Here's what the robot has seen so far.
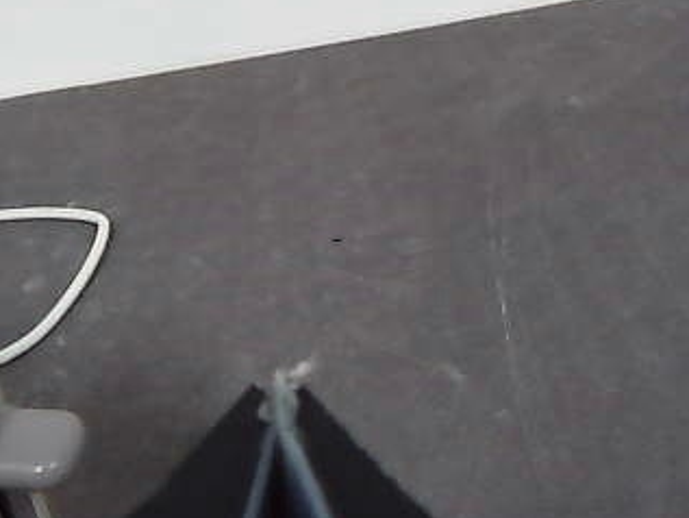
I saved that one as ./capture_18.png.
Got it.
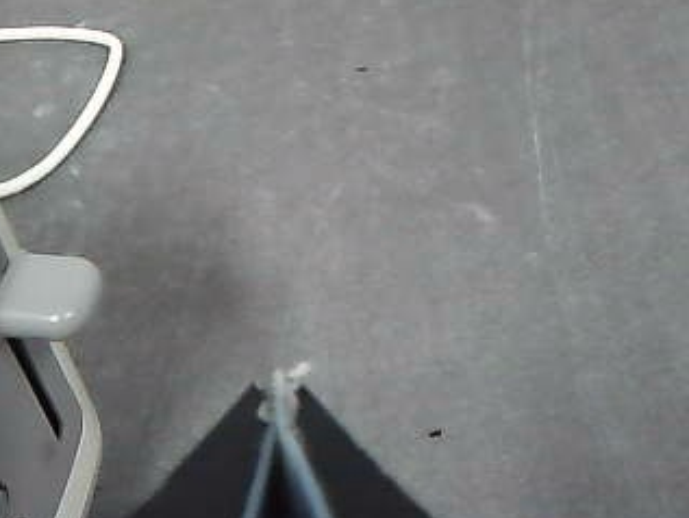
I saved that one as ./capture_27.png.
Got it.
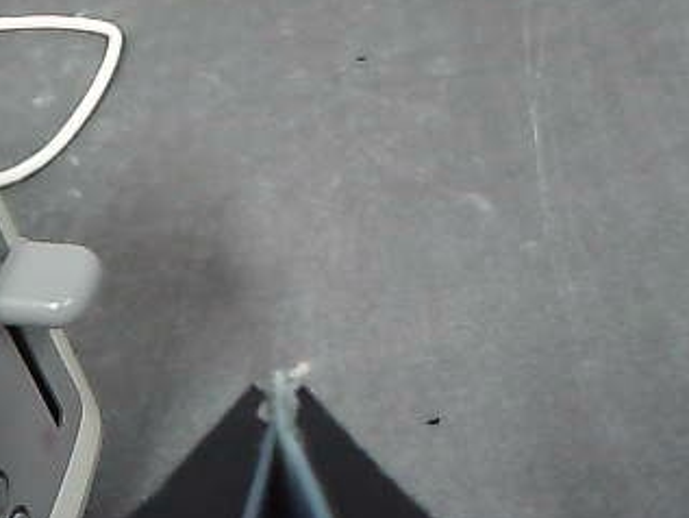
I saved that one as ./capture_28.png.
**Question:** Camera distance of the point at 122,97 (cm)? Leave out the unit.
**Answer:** 54.7

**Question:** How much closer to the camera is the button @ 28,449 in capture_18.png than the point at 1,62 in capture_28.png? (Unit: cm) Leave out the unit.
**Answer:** 28.9

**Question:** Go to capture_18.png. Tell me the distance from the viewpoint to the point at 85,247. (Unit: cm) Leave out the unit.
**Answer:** 60.6

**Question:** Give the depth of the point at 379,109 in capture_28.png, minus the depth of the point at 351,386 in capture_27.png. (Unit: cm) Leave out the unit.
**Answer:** 11.1

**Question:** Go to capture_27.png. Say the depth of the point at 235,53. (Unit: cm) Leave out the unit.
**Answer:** 57.1

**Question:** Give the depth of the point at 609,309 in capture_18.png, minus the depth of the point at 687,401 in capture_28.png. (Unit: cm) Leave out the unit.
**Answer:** 12.7

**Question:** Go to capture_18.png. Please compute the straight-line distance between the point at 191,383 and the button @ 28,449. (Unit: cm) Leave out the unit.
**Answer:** 20.6

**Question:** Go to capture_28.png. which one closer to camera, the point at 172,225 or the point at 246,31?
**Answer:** point at 172,225

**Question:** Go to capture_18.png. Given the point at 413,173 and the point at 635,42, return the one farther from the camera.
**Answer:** point at 635,42

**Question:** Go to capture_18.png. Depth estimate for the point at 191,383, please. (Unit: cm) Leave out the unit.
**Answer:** 49.9

